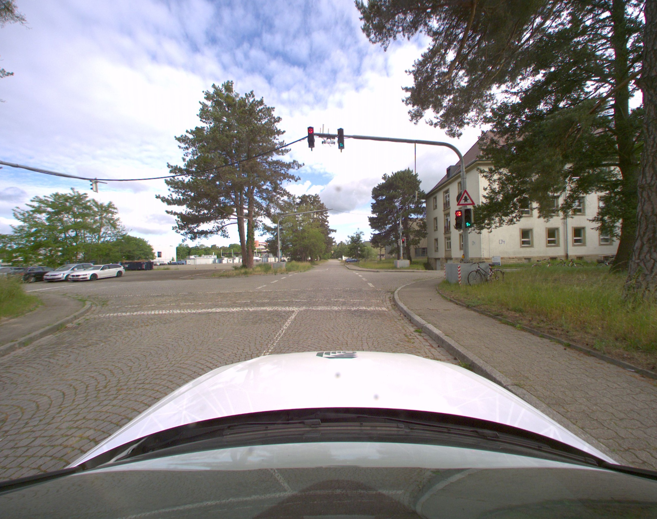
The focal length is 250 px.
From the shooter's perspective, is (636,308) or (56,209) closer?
(636,308)

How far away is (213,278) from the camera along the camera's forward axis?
2174 centimetres

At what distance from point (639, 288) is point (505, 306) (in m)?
2.14

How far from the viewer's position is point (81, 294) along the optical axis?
43.7 ft

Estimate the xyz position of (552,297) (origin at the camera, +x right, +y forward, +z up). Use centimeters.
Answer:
(414, 465, -75)

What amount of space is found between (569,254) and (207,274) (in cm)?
4059

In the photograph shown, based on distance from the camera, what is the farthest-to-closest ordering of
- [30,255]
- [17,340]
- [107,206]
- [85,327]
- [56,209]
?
1. [107,206]
2. [56,209]
3. [30,255]
4. [85,327]
5. [17,340]

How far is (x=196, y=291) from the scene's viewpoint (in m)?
12.7

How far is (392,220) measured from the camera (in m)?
40.7

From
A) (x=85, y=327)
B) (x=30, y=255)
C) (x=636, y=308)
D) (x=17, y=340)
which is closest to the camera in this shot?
(x=636, y=308)

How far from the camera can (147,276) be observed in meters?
26.5

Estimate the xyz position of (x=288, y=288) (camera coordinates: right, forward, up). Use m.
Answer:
(-2.37, 12.95, -1.55)

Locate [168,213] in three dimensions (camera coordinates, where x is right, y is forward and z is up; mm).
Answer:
(-14478, 21572, 3860)

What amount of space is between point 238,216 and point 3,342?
22.3 metres

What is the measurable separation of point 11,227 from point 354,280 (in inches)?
1536

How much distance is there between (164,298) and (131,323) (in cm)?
527

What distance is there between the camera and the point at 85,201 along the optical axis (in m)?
30.6

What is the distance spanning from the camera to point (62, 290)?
606 inches

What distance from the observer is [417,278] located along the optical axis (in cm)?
1672

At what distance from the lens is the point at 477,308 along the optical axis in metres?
6.21

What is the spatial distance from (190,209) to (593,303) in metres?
27.7

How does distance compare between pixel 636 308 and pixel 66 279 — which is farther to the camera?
pixel 66 279

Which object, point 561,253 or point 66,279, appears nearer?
point 66,279
